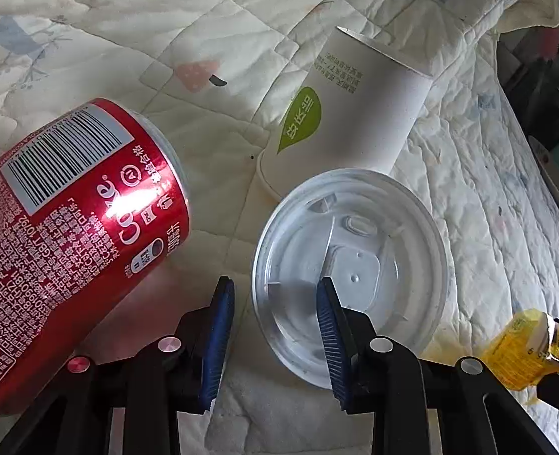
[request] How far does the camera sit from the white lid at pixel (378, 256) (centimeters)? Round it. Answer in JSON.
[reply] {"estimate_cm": 14}
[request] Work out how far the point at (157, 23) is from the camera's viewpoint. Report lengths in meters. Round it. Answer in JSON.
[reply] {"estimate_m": 0.14}
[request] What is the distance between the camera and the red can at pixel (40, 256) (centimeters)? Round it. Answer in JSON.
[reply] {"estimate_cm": 6}
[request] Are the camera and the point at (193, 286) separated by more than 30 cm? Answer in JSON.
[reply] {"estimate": false}
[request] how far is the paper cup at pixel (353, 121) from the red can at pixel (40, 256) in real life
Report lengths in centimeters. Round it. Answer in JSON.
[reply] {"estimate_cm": 11}
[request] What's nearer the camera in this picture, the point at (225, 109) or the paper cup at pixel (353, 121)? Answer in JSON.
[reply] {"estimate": "paper cup at pixel (353, 121)"}
